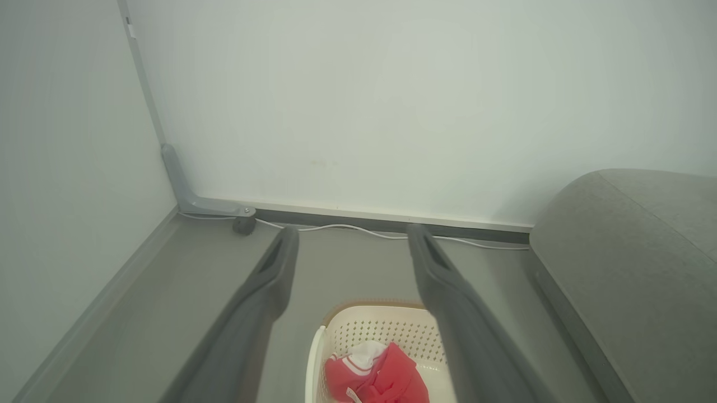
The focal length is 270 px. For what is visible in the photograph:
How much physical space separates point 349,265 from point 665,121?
87.3 centimetres

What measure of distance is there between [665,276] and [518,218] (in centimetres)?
46.4

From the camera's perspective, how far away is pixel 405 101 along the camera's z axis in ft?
2.085

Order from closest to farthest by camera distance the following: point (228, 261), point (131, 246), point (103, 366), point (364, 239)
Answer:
1. point (103, 366)
2. point (131, 246)
3. point (228, 261)
4. point (364, 239)

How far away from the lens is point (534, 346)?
0.598 metres

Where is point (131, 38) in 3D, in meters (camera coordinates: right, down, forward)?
(-0.467, -0.355, 0.525)

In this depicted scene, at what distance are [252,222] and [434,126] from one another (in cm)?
57.1

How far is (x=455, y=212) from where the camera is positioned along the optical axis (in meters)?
0.836

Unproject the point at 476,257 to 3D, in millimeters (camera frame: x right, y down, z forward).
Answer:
(351, 133, 825)

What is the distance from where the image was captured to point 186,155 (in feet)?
2.401

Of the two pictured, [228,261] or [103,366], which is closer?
[103,366]

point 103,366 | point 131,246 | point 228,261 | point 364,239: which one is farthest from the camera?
point 364,239

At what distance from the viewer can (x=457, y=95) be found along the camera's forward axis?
625 mm

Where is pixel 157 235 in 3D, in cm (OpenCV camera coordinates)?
(-52.6, 5.9, 69.2)

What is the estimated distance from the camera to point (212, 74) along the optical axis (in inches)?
23.85

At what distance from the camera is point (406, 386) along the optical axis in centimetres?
44.7

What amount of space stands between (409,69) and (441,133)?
0.571 feet

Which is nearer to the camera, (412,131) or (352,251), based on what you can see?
(412,131)

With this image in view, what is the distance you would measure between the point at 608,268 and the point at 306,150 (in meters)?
0.690

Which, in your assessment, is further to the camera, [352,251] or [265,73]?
[352,251]

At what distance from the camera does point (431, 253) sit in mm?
97

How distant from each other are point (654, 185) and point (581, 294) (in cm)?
24.8

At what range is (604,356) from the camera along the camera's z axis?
469 millimetres
